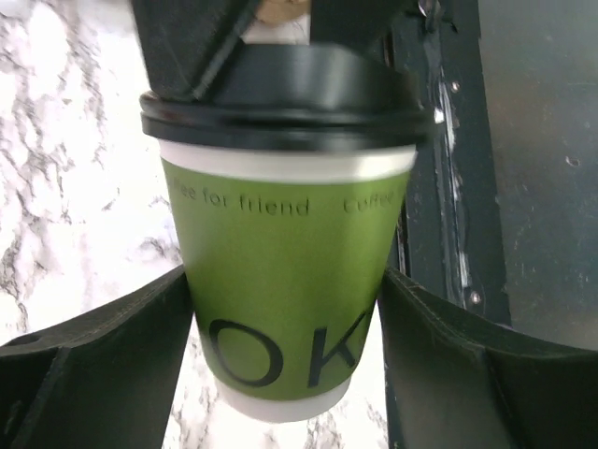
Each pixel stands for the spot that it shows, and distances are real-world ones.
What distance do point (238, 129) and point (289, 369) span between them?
0.263 ft

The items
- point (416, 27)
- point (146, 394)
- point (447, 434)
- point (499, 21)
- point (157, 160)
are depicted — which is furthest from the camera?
point (499, 21)

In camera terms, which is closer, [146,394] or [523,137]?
[146,394]

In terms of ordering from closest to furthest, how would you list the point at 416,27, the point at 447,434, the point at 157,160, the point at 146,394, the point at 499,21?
1. the point at 447,434
2. the point at 146,394
3. the point at 157,160
4. the point at 416,27
5. the point at 499,21

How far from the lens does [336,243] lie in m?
0.099

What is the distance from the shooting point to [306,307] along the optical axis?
108 mm

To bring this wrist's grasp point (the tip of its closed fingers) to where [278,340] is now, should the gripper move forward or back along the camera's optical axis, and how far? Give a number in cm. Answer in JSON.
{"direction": "back", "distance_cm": 3.5}

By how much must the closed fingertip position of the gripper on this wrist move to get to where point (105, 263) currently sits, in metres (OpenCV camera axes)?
(-0.149, 0.008, 0.138)

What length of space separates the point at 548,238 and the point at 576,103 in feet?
0.655

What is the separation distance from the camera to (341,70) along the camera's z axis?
0.269 ft

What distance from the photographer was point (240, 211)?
0.092m

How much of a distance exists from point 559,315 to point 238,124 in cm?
48.6

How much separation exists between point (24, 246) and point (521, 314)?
0.484 m

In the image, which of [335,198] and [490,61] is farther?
[490,61]

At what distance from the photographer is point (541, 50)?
481 millimetres

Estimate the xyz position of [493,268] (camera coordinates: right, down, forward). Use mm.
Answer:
(214, 44, 405)

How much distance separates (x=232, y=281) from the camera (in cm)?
10.6

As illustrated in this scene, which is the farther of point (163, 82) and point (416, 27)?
point (416, 27)

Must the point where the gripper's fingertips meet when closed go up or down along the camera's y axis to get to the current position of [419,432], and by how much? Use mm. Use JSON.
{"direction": "down", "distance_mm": 36}

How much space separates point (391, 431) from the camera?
34.4cm

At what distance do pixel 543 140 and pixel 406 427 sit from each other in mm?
474

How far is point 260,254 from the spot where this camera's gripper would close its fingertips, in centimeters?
5.3

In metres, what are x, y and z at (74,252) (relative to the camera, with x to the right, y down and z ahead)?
(-0.176, 0.018, 0.281)

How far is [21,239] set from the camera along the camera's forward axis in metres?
0.271

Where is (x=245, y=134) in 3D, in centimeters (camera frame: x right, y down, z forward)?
(-1.3, -2.1, 8.1)

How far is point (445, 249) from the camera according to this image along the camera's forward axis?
0.391 meters

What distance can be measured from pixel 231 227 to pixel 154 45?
0.045m
